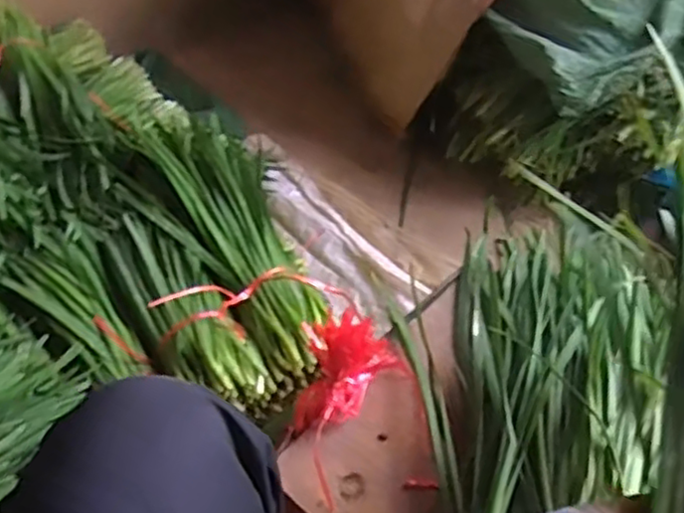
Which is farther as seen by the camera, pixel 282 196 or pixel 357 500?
pixel 282 196

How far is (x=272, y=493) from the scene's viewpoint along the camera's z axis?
440mm

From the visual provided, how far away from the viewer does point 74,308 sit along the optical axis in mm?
735

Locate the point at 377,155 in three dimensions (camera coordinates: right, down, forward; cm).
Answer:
(6.1, -17.4, 118.8)

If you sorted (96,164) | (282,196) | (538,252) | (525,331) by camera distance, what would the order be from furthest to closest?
(282,196) → (96,164) → (538,252) → (525,331)

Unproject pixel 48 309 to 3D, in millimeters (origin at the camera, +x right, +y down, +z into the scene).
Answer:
(-314, 57, 740)

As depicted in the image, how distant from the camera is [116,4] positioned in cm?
123.6

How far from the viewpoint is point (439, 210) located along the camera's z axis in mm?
1088

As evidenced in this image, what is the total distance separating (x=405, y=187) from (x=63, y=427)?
31.16 inches

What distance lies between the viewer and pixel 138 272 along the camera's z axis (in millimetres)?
754

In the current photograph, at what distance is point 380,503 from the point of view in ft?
1.936

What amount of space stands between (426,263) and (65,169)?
518mm

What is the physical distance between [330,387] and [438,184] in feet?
1.851

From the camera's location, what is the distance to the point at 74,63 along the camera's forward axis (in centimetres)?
107.8

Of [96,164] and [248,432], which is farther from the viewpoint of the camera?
[96,164]

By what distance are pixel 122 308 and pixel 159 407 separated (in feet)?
1.169

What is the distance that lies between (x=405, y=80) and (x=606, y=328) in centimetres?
59.9

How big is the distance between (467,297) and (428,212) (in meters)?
0.406

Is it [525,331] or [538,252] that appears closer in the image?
[525,331]

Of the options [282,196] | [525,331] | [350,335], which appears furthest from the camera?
[282,196]

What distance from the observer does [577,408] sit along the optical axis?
0.567m

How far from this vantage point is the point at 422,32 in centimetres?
102.1

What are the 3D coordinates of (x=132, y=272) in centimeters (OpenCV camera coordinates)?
(-22.8, 1.8, 75.4)
